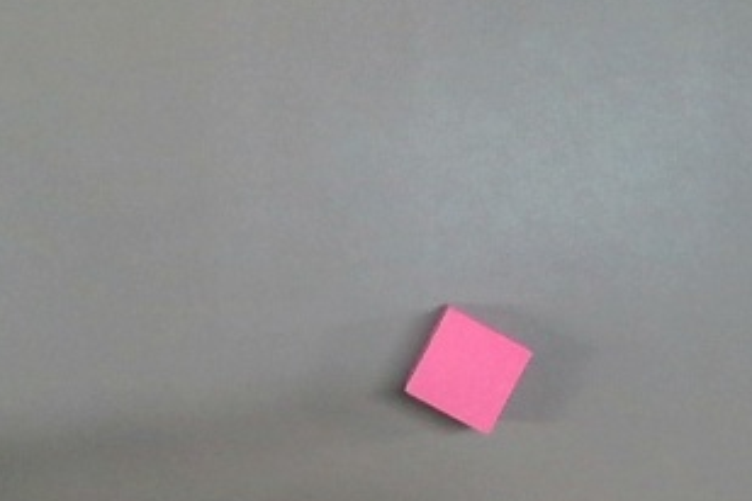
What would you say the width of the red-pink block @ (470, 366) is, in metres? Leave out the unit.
0.059

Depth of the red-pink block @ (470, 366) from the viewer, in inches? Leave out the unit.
23.2

